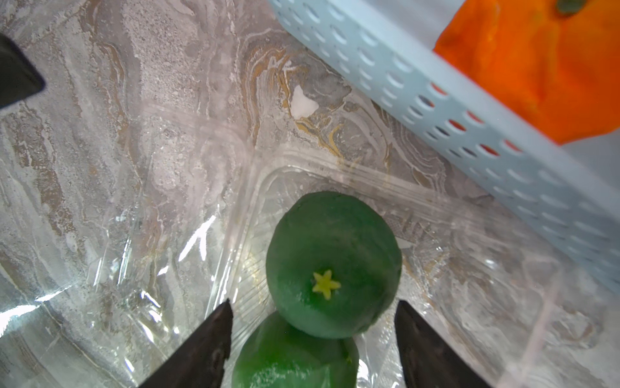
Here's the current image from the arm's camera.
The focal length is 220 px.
Measure how far the container located at (558, 185) sits above or below the gripper's centerline in the wrist view. In cm, please. Tell me briefly.

Just 5.9 centimetres up.

How far is the container located at (558, 185) laterally from where the fingertips are, in cm? Tell me briefly.

Looks like 7.8 centimetres to the right.

Depth reading at the container located at (558, 185), in cm? Tell me briefly.

Maybe 6.8 centimetres.

